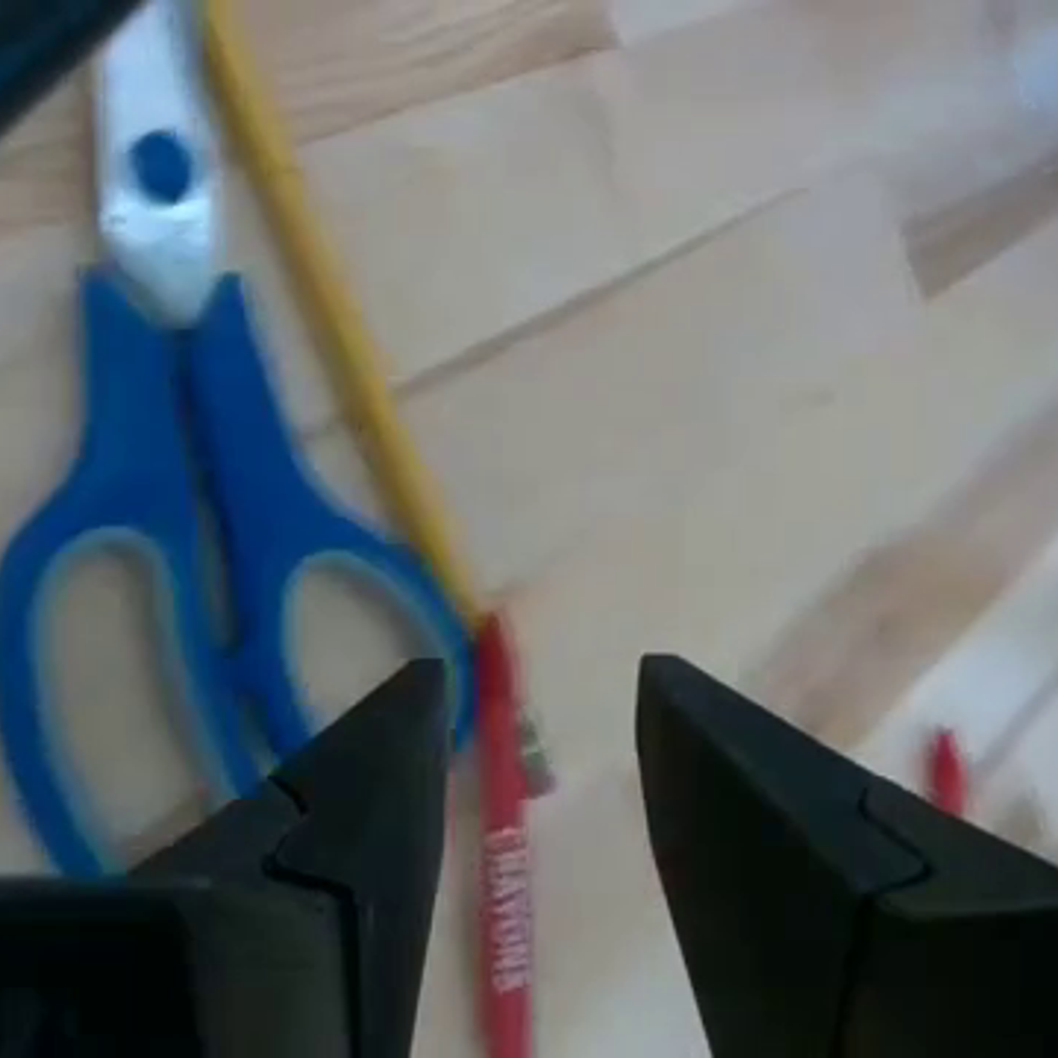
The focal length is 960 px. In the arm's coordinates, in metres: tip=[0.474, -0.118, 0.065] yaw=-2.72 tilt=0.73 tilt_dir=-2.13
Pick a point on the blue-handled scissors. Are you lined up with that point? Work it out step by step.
Blue-handled scissors: pixel (189, 559)
Going straight down, the gripper lands at: (301, 664)
Error right in the picture ≈ -0.020 m
Error up in the picture ≈ 0.018 m
Picture right, in the arm's axes = (cos(yaw), sin(yaw)) = (cos(-2.72), sin(-2.72)) = (-0.912, -0.409)
Picture up, in the arm's axes = (-sin(yaw), cos(yaw)) = (0.409, -0.912)
Move = error right * picture right + error up * picture up = -0.020 * (-0.912, -0.409) + 0.018 * (0.409, -0.912) = (0.026, -0.008) m
Goal = tip + move = (0.474, -0.118) + (0.026, -0.008) = (0.500, -0.126) m
Distance to move = sqrt(0.026^2 + (-0.008)^2) = 0.027 m
Lined up (within 0.02 m)? 0.027 >= 0.02, so no
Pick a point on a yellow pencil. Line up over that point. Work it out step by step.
Yellow pencil: pixel (333, 348)
Going straight down, the gripper lands at: (301, 664)
Error right in the picture ≈ 0.006 m
Error up in the picture ≈ 0.054 m
Picture right, in the arm's axes = (cos(yaw), sin(yaw)) = (cos(-2.72), sin(-2.72)) = (-0.912, -0.409)
Picture up, in the arm's axes = (-sin(yaw), cos(yaw)) = (0.409, -0.912)
Move = error right * picture right + error up * picture up = 0.006 * (-0.912, -0.409) + 0.054 * (0.409, -0.912) = (0.017, -0.052) m
Goal = tip + move = (0.474, -0.118) + (0.017, -0.052) = (0.491, -0.170) m
Distance to move = sqrt(0.017^2 + (-0.052)^2) = 0.055 m
Lined up before the move (within 0.02 m)? 0.055 >= 0.02, so no
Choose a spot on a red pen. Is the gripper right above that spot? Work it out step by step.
Red pen: pixel (504, 833)
Going straight down, the gripper lands at: (301, 664)
Error right in the picture ≈ 0.043 m
Error up in the picture ≈ -0.034 m
Picture right, in the arm's axes = (cos(yaw), sin(yaw)) = (cos(-2.72), sin(-2.72)) = (-0.912, -0.409)
Picture up, in the arm's axes = (-sin(yaw), cos(yaw)) = (0.409, -0.912)
Move = error right * picture right + error up * picture up = 0.043 * (-0.912, -0.409) + (-0.034) * (0.409, -0.912) = (-0.053, 0.013) m
Goal = tip + move = (0.474, -0.118) + (-0.053, 0.013) = (0.421, -0.105) m
Distance to move = sqrt((-0.053)^2 + 0.013^2) = 0.055 m
Lined up (within 0.02 m)? 0.055 >= 0.02, so no
